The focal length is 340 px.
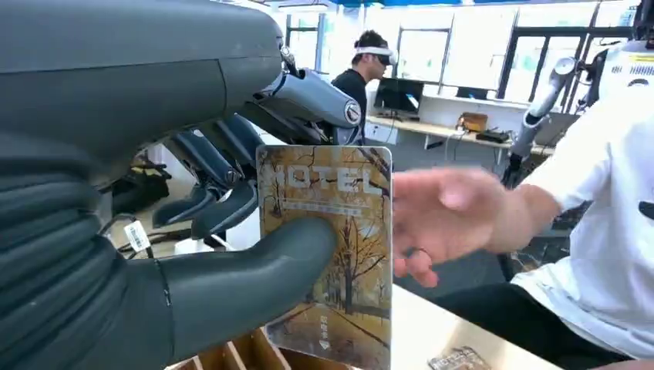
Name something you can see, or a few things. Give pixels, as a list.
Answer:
- card (361, 266)

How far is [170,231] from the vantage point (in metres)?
0.630
